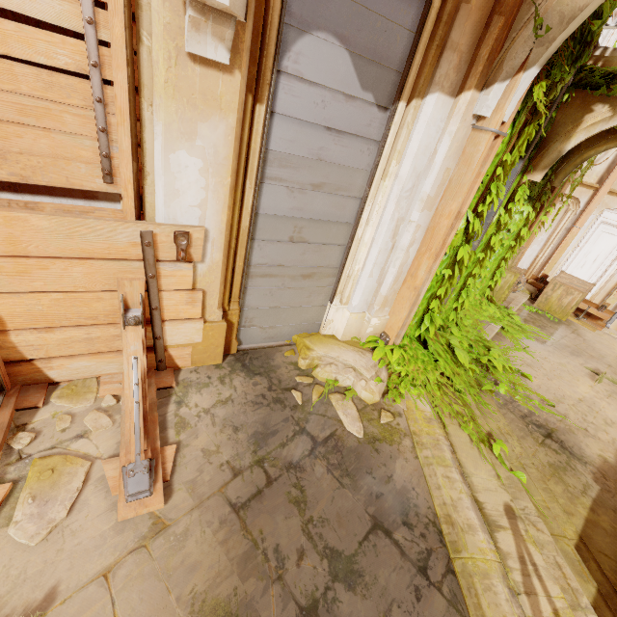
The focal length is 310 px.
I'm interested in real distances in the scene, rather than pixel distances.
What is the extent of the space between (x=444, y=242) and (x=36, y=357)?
4.12m

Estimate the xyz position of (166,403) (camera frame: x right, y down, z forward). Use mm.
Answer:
(-1352, 903, 2934)

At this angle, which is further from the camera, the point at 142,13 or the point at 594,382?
the point at 594,382

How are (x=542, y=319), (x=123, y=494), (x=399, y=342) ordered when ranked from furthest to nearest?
1. (x=542, y=319)
2. (x=399, y=342)
3. (x=123, y=494)

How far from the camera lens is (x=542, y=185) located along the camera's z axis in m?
6.22

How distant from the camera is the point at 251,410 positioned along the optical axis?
310 cm

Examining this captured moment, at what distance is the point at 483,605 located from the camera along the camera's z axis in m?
2.15

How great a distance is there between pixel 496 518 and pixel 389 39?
4.21 m

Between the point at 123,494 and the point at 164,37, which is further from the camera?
the point at 123,494

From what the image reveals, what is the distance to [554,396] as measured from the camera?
5.54 metres

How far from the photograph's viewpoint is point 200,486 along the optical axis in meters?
2.40

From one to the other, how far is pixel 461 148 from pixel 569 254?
12.8 metres

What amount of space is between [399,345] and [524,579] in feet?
8.24

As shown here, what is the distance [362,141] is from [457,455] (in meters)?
3.30

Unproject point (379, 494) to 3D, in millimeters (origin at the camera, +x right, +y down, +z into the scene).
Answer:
(618, 1619, 2691)

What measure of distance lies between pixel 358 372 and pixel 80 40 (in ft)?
11.9

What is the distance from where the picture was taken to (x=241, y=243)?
9.82 ft

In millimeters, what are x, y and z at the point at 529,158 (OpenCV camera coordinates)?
(3205, -2172, 4469)

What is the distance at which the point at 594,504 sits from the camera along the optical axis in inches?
150

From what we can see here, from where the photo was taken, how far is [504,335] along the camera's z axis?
7051mm

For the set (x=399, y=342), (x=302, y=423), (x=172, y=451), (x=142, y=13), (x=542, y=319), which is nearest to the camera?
(x=142, y=13)

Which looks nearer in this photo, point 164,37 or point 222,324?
point 164,37

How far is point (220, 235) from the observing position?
2711 millimetres
